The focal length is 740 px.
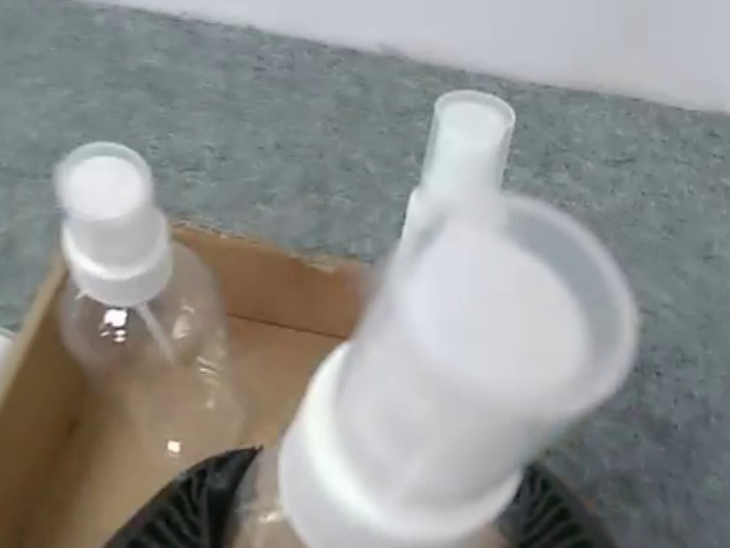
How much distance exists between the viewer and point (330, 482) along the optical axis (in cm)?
8.7

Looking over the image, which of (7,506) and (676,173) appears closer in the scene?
(7,506)

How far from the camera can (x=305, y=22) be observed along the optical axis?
502 millimetres

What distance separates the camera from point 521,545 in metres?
0.101

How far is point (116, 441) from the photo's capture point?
32.7cm

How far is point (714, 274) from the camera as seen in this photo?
1.400 ft

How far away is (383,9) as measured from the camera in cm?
48.7

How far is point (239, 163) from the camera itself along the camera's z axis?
1.462ft

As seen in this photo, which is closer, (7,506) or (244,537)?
(244,537)

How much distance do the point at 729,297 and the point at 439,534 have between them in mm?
390

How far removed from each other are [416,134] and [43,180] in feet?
0.713

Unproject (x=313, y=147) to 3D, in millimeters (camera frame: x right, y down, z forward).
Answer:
(-31, -76, 457)

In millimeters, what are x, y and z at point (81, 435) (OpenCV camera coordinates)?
(-123, 70, 327)

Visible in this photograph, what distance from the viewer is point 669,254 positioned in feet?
1.414

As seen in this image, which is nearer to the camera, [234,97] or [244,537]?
[244,537]

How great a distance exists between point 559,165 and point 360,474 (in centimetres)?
41.1

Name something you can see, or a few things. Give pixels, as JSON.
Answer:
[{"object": "capped bottle", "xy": [450, 369]}]

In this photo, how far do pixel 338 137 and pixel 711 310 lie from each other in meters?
0.241
